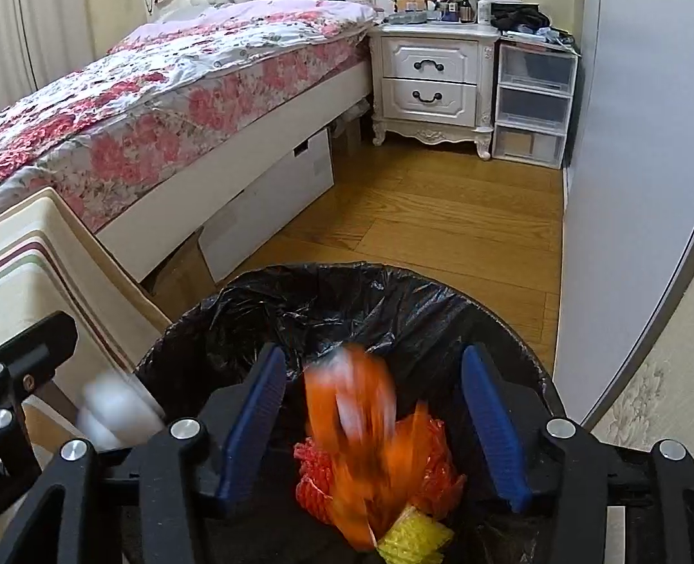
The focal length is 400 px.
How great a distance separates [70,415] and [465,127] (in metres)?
1.65

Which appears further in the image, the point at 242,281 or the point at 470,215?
the point at 470,215

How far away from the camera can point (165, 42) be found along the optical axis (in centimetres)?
150.2

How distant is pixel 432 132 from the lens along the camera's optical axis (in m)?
1.60

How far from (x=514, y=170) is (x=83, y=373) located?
5.362ft

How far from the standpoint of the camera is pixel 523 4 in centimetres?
125.6

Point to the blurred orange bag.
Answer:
[358, 436]

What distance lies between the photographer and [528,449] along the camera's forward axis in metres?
0.07

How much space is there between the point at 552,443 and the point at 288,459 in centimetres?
24.6

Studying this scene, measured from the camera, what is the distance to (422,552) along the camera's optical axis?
20.3cm

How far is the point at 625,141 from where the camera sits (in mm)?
509

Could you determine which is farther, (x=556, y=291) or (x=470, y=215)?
(x=470, y=215)

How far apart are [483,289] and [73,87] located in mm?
1469

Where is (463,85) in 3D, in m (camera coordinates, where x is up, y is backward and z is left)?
(0.780, -1.400, -0.460)

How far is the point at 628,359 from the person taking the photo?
342 millimetres

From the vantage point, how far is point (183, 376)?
0.27m

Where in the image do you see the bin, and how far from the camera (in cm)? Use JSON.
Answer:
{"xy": [309, 301], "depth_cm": 30.5}

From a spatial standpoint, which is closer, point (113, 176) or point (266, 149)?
point (113, 176)

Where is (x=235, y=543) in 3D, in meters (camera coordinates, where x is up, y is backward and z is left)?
(-0.170, -0.210, 0.074)
